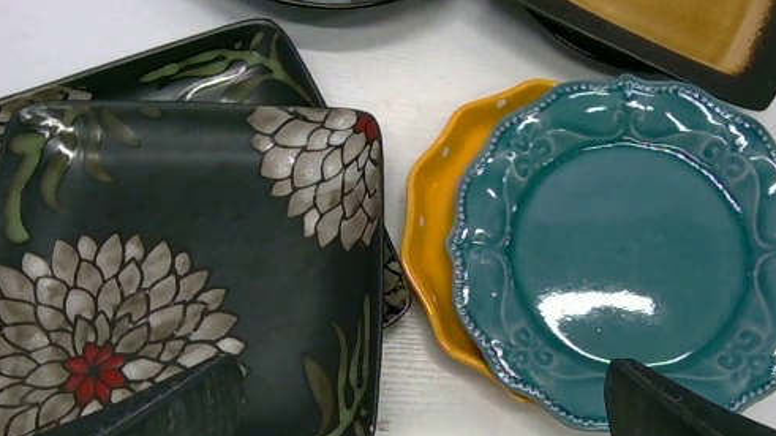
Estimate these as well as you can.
Prompt: If a marble started at the teal scalloped plate at (634, 242) and rolled straight toward the right edge of the photo, would it cross the photo's centre line?
Response: no

Prompt: Sliding the camera sideways to get the teal scalloped plate at (634, 242) out of the shot quickest, which way should it move, left or right?
Response: left

